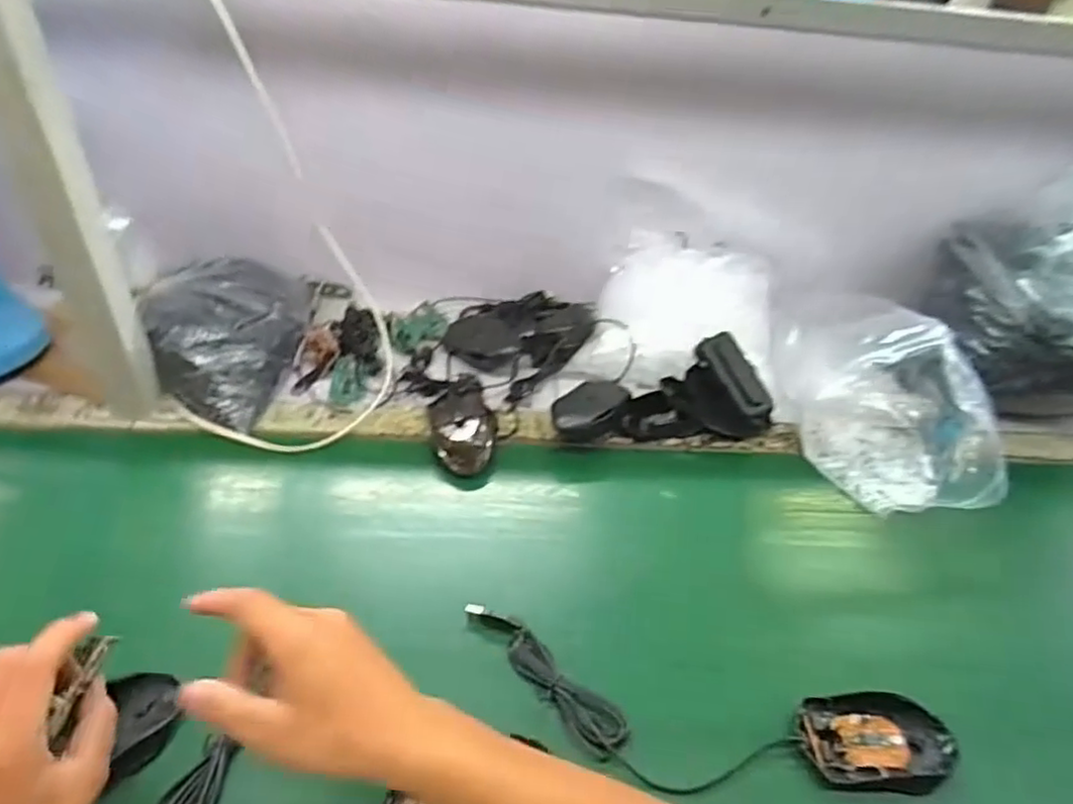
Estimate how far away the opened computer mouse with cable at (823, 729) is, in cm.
47.5
